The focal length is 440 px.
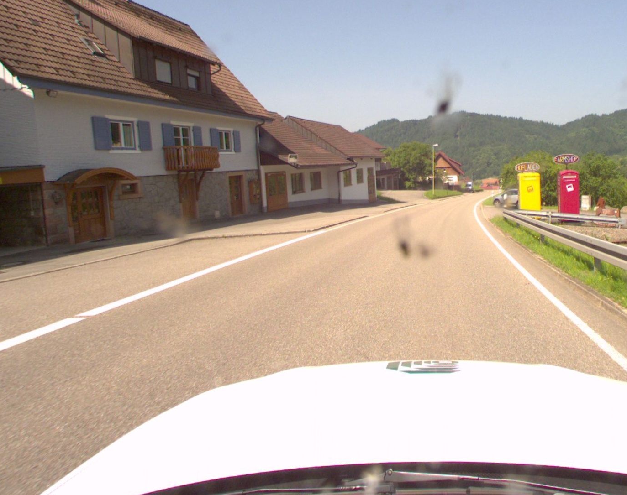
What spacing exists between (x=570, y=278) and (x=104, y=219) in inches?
693

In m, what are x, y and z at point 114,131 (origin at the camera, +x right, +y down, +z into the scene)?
(-8.51, -5.23, 21.87)

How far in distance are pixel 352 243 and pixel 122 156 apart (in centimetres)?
1137

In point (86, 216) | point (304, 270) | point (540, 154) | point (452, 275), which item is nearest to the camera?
point (452, 275)

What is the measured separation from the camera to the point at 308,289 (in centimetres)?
747

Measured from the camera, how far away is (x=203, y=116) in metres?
24.4

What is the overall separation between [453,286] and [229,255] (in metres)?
6.79

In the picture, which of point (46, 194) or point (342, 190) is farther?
point (342, 190)

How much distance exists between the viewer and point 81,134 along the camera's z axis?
1820cm

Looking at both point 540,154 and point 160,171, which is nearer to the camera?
point 160,171

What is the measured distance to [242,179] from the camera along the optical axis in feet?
91.8

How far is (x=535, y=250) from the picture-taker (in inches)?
373

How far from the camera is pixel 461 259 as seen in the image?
968 cm

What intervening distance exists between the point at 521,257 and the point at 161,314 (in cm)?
734

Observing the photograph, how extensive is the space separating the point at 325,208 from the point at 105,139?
1764 centimetres

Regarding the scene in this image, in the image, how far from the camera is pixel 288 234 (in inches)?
681

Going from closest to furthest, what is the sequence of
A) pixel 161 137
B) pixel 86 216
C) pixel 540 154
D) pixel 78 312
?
pixel 78 312 → pixel 86 216 → pixel 161 137 → pixel 540 154

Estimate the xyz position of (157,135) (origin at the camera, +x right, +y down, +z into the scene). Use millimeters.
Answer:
(-6673, -5060, 21546)

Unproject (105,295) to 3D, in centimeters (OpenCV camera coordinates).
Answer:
(-310, 69, 807)

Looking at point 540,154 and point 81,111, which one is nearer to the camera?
point 81,111

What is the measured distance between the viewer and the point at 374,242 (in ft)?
44.0

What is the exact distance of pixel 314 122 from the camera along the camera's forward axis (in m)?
44.7

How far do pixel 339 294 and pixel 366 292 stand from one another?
42 cm
